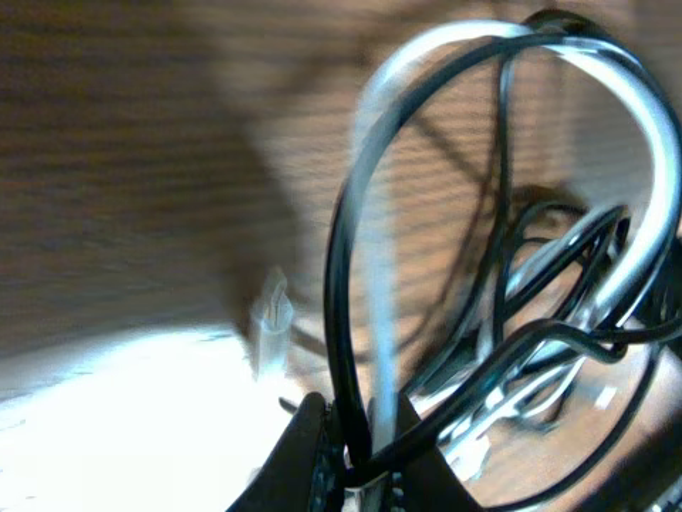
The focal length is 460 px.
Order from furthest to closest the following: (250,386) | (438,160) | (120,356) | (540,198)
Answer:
(540,198)
(438,160)
(250,386)
(120,356)

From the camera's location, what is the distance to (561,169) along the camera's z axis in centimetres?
17.0

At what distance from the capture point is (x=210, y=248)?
95mm

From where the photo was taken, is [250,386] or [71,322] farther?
[250,386]

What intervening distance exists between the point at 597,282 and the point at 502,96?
0.090 m

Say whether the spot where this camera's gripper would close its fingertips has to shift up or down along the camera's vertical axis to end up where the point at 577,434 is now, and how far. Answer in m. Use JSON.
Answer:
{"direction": "down", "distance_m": 0.069}

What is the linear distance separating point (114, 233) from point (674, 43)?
192mm

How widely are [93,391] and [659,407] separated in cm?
37.4

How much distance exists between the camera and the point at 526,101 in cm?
15.1

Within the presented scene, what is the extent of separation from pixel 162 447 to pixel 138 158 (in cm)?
6.6

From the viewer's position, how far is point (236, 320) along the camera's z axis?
0.104 meters

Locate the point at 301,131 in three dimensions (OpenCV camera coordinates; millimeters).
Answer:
(-8, -26, 96)

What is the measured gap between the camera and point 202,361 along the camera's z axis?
0.104m

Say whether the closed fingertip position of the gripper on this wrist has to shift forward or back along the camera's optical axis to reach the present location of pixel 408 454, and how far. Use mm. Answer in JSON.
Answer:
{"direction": "back", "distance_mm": 28}

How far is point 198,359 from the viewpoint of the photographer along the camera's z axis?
10.3 centimetres

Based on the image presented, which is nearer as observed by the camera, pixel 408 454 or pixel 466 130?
pixel 408 454

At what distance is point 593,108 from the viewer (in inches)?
6.63

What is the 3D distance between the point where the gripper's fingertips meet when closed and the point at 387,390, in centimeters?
6.5

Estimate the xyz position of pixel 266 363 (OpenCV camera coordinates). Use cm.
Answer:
(-1.8, 2.6, 11.4)

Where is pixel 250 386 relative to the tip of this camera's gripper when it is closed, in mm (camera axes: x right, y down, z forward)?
(-25, -2, 18)

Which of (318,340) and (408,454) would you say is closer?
(408,454)

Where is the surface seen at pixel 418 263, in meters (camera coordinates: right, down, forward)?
(0.025, 0.003, 0.149)

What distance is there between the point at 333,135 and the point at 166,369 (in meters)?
0.062

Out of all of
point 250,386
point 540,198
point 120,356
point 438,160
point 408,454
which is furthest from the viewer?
point 540,198

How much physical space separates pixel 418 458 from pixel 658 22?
16.7cm

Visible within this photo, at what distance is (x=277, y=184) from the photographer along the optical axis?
98mm

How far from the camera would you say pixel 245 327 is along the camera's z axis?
107 millimetres
